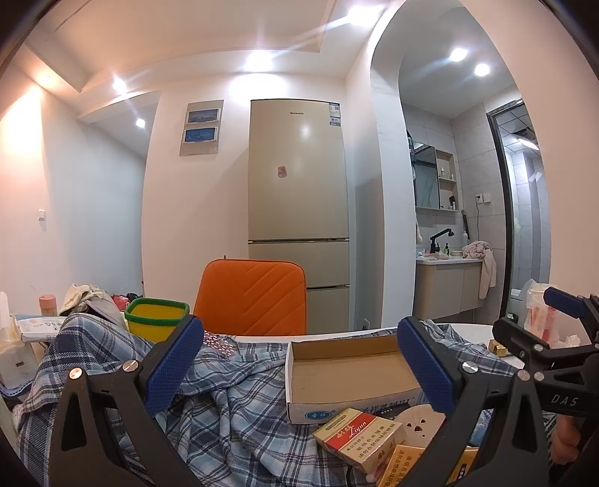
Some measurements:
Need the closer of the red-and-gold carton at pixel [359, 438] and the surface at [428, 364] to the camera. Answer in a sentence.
That's the surface at [428, 364].
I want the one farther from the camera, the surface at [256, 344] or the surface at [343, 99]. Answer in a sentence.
The surface at [343, 99] is farther.
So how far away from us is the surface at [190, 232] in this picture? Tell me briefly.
Depth: 156 centimeters.
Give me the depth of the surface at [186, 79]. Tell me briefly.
Depth: 149 centimeters.
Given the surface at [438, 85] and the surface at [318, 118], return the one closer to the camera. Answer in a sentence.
The surface at [318, 118] is the nearer one.
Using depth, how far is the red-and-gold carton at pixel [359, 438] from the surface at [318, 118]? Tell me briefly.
About 135 centimeters, straight-line.
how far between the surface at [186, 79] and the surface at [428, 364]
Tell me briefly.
Looks like 239 centimeters.
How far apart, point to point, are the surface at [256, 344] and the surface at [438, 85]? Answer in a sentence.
That's roughly 232 centimeters.
